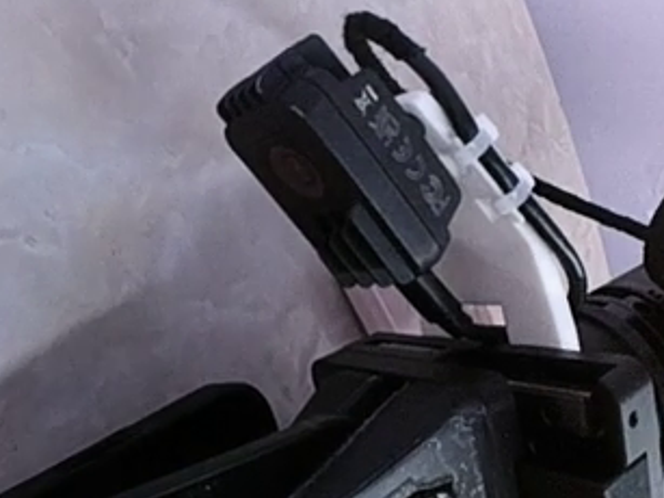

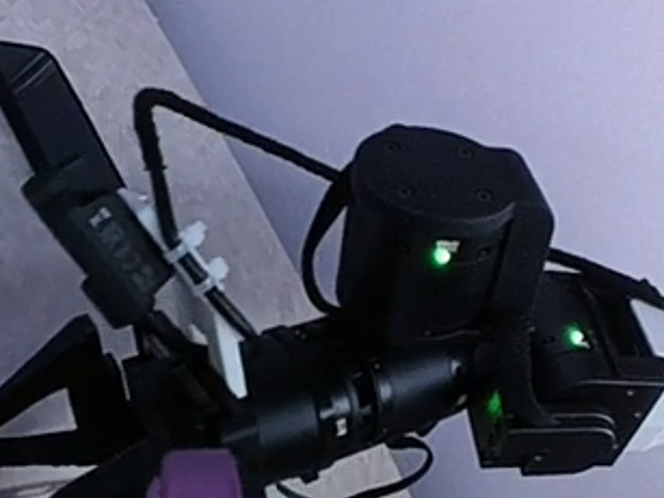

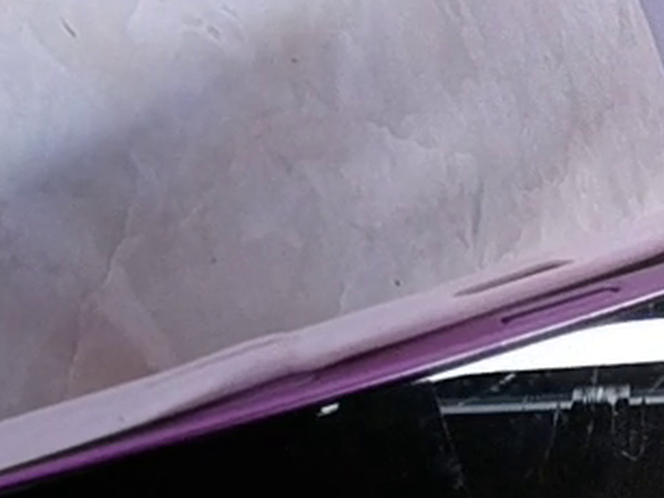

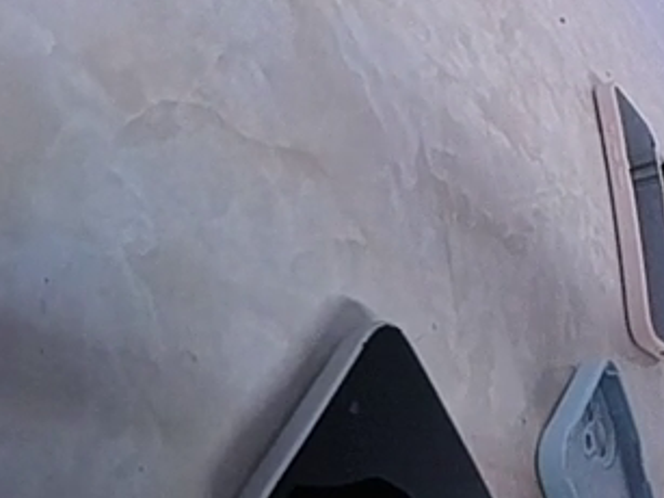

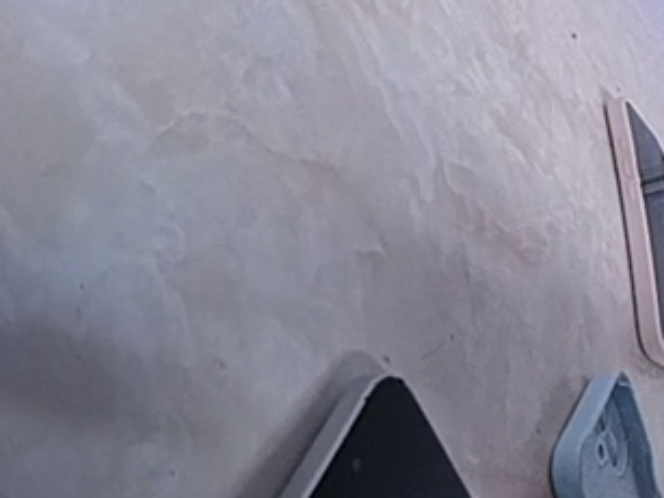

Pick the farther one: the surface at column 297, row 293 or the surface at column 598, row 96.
The surface at column 598, row 96.

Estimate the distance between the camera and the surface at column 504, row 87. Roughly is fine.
12 inches.

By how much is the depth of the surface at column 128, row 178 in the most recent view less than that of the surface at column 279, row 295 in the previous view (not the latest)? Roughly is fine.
1 inch.

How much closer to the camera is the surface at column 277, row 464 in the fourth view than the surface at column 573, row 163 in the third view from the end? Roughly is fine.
7 inches.

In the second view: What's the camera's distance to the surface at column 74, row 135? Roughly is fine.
19 inches.

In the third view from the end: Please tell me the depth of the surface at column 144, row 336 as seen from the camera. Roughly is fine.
5 inches.

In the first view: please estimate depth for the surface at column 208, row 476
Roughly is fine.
6 inches.

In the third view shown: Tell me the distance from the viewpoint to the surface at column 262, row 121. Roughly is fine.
7 inches.

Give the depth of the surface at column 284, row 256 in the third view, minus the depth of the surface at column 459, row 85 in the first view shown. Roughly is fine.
-9 inches.

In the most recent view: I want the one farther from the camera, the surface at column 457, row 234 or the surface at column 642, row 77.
The surface at column 642, row 77.

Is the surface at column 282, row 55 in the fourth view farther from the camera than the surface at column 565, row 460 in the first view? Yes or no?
Yes.

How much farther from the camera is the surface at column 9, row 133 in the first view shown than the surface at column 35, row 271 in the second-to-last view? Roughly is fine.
2 inches.

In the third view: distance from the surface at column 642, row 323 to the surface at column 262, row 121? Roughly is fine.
4 inches.

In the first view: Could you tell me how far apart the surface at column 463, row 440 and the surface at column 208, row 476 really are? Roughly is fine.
2 inches.

